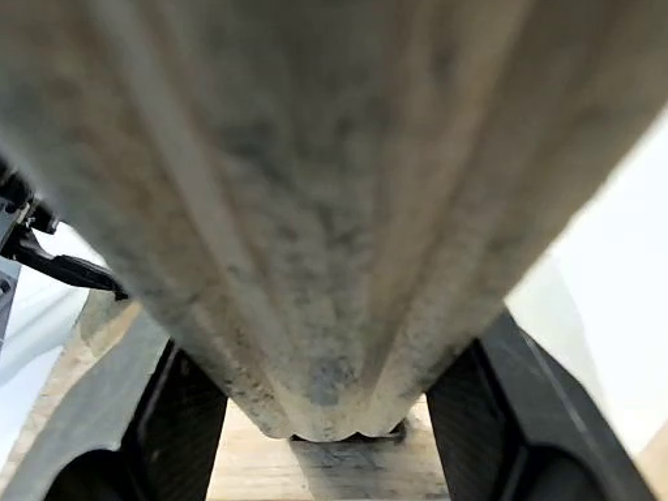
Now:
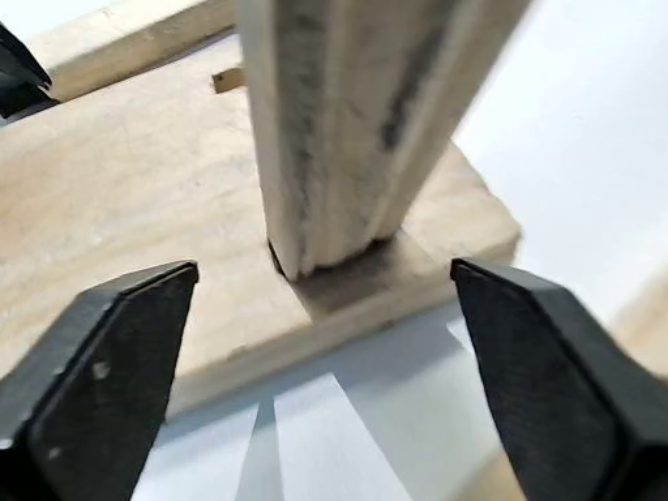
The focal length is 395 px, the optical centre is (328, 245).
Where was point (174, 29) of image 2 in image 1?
hidden
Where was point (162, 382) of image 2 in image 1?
on the gripper
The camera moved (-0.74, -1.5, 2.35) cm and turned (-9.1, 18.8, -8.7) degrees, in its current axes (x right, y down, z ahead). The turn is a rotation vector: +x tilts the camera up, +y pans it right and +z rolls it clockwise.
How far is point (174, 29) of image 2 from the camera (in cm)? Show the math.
In image 1: hidden, so can't triangulate
Depth by eye ≈ 21.0 cm
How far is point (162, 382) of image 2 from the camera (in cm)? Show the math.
In image 1: it moves with the camera, so can't triangulate
Depth by eye ≈ 8.1 cm
